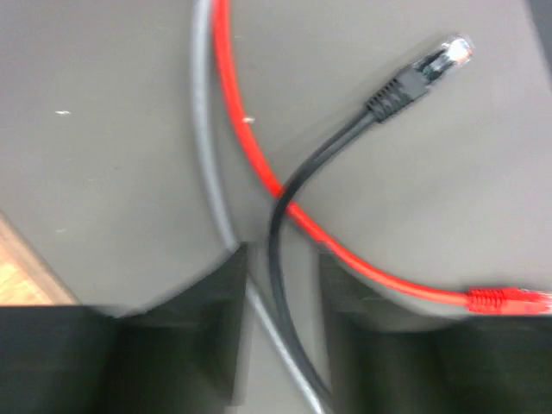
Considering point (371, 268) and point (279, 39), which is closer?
point (279, 39)

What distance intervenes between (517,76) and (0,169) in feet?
0.83

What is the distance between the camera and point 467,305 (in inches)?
6.73

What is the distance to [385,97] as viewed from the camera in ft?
0.47

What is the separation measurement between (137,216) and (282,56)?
0.358 ft

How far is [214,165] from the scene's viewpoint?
164 millimetres

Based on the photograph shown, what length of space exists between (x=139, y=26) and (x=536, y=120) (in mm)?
175

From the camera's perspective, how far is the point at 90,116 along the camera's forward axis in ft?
0.53

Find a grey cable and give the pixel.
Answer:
[208,172]

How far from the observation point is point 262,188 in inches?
6.49

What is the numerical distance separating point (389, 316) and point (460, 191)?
0.11 m

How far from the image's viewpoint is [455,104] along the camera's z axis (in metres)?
0.14

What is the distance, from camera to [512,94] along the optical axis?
13.8cm

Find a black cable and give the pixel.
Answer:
(274, 250)

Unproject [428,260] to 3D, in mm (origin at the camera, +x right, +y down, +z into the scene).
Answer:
(74, 27, 169)

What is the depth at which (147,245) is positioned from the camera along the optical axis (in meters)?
0.18

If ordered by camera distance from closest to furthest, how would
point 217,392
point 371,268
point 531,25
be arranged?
point 217,392, point 531,25, point 371,268

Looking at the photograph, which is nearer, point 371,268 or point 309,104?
point 309,104

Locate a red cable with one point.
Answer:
(253, 151)

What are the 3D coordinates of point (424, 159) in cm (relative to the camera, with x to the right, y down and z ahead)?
(6.5, -2.1, 15.1)
